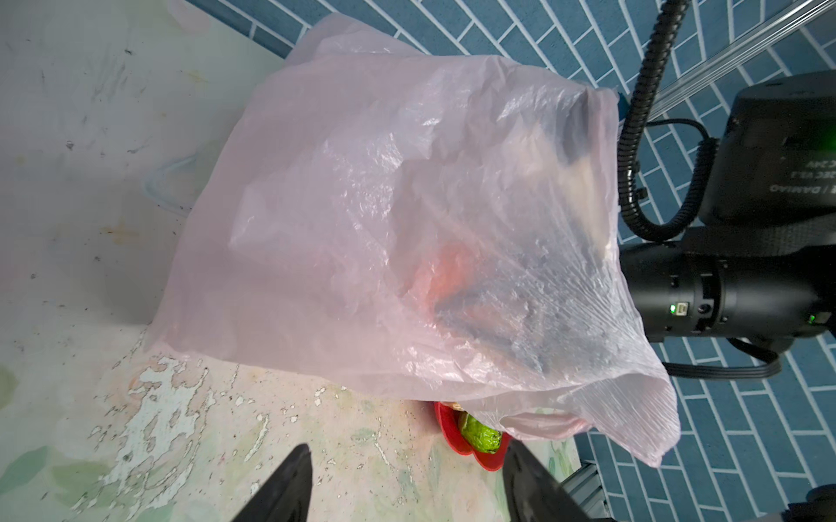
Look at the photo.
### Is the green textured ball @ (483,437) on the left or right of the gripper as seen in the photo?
Right.

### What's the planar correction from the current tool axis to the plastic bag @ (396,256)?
Left: 0.004m; up: 0.033m.

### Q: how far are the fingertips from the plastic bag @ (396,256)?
0.084m.

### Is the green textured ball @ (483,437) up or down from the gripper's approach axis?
Down.

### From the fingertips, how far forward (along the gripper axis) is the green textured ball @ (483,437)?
0.221m.

